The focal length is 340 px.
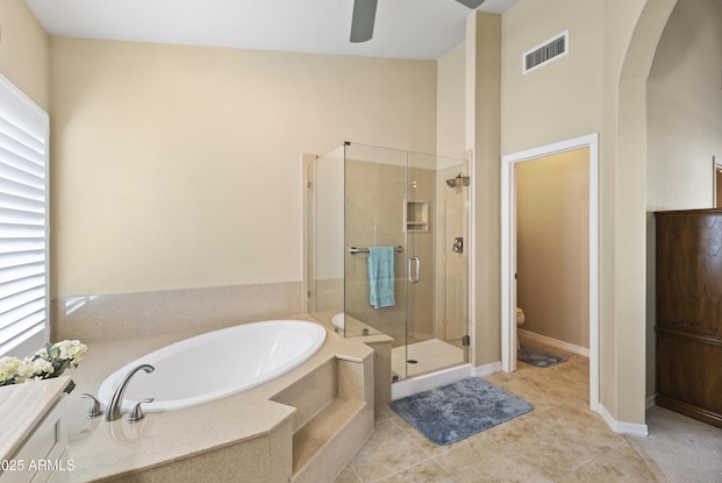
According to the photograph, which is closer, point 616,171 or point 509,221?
point 616,171

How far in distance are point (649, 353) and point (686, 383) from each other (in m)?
0.25

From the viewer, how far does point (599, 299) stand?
2.40 metres

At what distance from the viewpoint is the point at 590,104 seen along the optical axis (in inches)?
96.1

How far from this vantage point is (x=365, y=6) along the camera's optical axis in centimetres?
183

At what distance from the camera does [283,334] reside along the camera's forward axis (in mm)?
2812

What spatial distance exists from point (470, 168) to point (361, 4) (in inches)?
68.3

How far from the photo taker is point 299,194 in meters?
3.14

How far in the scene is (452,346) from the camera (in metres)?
3.21

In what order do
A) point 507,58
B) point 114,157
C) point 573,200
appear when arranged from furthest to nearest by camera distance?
1. point 573,200
2. point 507,58
3. point 114,157

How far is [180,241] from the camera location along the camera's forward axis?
276 centimetres

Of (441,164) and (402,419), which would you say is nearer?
(402,419)

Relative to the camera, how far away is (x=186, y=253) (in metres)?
2.79

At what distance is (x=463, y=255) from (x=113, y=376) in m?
2.70

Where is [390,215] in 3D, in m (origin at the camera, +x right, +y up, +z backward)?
(0.26, 0.23, -3.11)

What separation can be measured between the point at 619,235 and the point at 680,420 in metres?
1.34

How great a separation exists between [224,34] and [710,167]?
13.4 feet

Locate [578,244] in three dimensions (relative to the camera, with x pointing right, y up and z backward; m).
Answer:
(2.29, -0.04, -3.61)

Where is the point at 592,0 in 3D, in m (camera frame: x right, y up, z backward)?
(1.63, 1.70, -2.41)

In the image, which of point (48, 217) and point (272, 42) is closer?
point (48, 217)

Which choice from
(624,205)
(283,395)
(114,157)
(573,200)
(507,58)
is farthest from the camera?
(573,200)

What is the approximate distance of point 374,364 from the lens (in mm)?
2564

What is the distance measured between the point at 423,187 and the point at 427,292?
0.98 metres
